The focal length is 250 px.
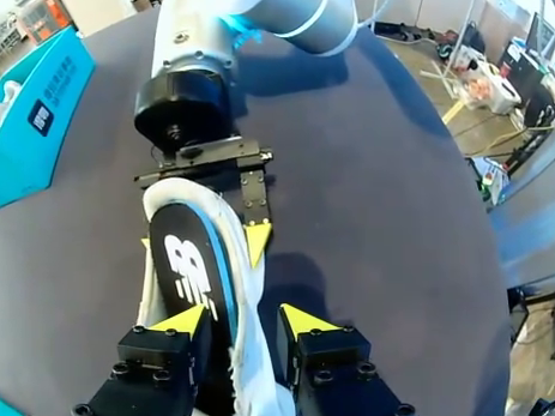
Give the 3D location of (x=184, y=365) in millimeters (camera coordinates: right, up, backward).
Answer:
(-29, -52, -68)

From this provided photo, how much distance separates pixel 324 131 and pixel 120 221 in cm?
27.8

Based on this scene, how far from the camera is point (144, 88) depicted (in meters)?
0.153

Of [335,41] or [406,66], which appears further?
[406,66]

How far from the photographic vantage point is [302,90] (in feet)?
1.111

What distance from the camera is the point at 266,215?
0.677ft

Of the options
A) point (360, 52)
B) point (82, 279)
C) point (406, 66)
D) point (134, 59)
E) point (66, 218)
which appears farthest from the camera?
point (406, 66)

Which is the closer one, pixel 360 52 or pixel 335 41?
pixel 335 41

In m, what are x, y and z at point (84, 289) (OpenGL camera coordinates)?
(-0.232, -0.101, -0.231)

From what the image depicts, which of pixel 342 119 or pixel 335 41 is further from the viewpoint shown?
pixel 342 119

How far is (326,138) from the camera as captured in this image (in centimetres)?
30.3

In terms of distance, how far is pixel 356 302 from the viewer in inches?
8.95

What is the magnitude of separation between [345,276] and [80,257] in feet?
1.040

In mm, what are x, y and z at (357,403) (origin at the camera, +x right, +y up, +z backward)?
(24, -54, -53)

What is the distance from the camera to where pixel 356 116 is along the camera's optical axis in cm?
31.7

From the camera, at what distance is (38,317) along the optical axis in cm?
21.0

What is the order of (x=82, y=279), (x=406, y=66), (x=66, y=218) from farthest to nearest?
1. (x=406, y=66)
2. (x=66, y=218)
3. (x=82, y=279)

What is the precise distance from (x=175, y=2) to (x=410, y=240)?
1.292 ft

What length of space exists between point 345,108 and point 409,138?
0.097 metres

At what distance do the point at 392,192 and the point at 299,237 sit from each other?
123 millimetres

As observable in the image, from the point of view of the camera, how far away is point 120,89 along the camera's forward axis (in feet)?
1.225

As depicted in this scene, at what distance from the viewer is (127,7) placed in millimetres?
970

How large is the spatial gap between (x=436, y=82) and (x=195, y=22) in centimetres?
195.4
